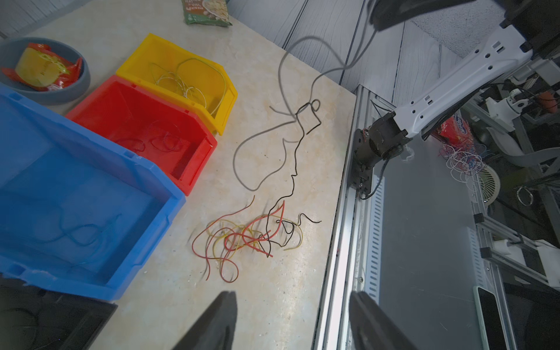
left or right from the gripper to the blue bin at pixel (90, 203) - Left
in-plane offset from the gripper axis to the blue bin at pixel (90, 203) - Left 307 millimeters, then down 73 millimeters
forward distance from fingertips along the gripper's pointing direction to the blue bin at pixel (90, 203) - 199 millimeters
